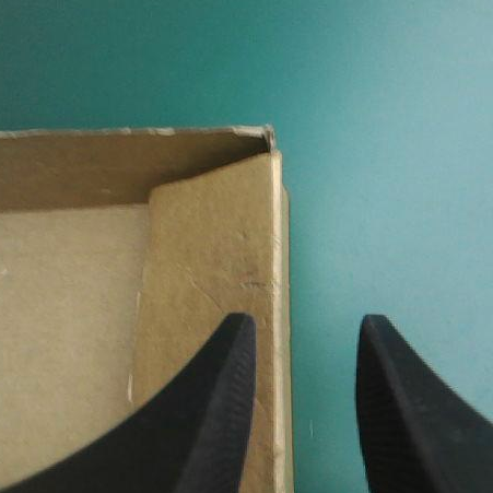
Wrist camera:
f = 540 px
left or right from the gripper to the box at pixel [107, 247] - Left.
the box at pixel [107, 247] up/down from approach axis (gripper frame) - Down by 8cm.
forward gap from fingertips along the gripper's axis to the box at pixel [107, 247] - 22cm.
